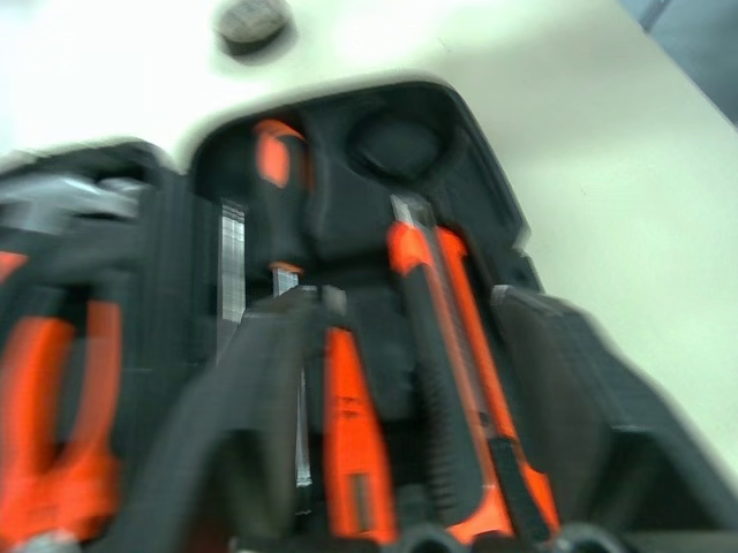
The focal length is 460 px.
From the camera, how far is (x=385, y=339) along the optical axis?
175 millimetres

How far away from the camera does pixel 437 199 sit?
20.9 centimetres

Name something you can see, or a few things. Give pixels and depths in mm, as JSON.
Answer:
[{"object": "tape roll", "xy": [253, 20], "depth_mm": 325}]

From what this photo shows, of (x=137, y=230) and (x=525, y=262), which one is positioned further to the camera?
(x=137, y=230)

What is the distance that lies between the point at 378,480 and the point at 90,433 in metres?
0.111

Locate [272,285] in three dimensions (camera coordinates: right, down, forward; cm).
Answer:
(-4.3, 0.3, 20.1)

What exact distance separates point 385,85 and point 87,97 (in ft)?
0.741

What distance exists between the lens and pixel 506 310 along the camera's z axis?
94mm

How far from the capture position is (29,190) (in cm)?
23.8

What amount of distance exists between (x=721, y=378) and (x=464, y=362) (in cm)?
10.4

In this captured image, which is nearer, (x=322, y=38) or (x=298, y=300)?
(x=298, y=300)

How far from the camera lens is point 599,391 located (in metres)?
0.064

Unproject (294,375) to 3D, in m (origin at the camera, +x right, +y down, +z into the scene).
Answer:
(-0.012, 0.015, 0.072)

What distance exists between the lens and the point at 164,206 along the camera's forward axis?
218 millimetres

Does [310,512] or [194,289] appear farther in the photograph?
[194,289]

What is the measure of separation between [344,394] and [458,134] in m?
0.135

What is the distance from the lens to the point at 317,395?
0.169 meters

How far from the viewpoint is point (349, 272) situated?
19.8 centimetres
